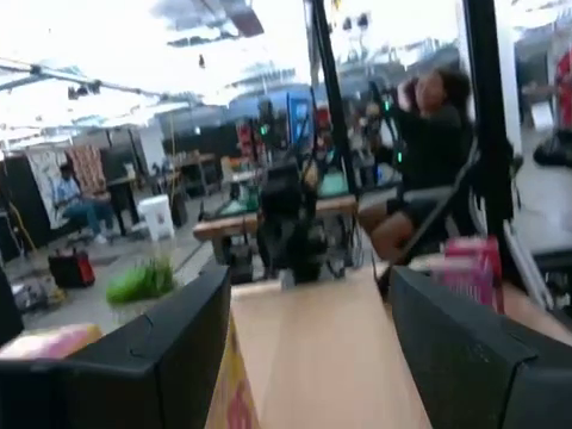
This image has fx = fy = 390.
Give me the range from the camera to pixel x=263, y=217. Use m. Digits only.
0.59

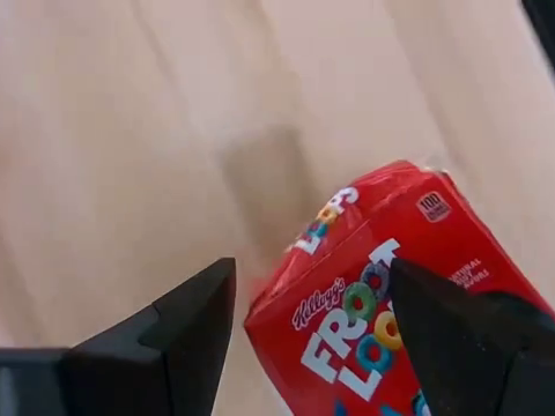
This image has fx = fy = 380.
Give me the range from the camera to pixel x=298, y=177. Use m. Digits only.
0.14

